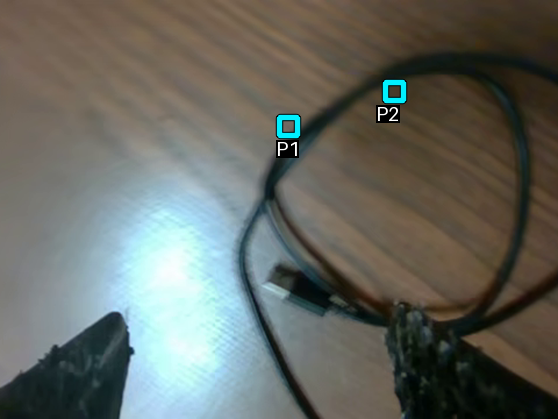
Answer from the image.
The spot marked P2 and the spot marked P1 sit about 5.0 centimetres from each other.
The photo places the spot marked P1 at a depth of 18.4 centimetres.
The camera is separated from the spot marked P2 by 17.5 centimetres.
